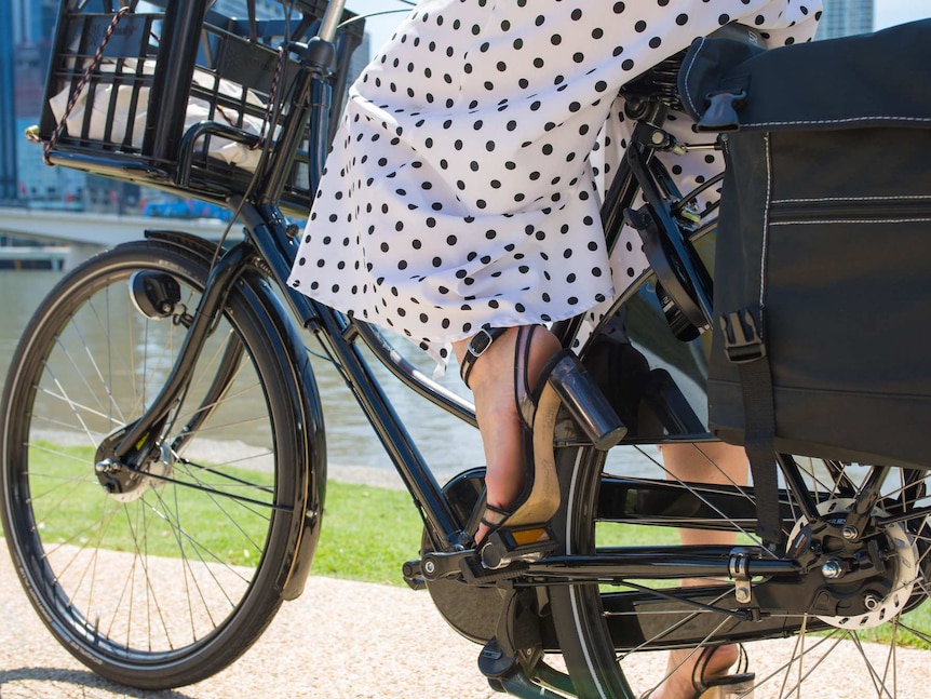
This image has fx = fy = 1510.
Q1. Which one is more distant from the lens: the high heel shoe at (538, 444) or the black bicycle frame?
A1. The farther one is the black bicycle frame.

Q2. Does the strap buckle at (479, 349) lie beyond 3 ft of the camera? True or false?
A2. true

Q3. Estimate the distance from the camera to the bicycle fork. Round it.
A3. Estimated at 7 ft.

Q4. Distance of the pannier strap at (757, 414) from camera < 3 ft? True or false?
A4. false

